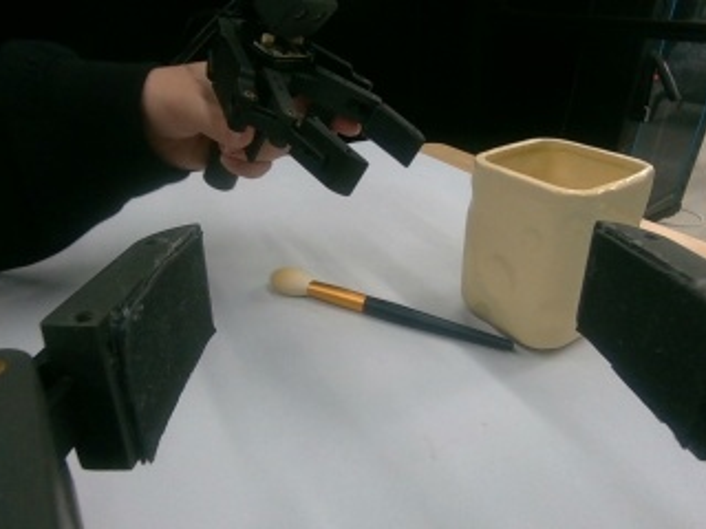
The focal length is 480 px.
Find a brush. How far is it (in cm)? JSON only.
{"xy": [391, 309], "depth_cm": 33.0}
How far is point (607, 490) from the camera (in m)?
0.218
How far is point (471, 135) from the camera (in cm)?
139.5
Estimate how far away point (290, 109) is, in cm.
24.8
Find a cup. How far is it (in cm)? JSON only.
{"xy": [546, 236], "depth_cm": 25.9}
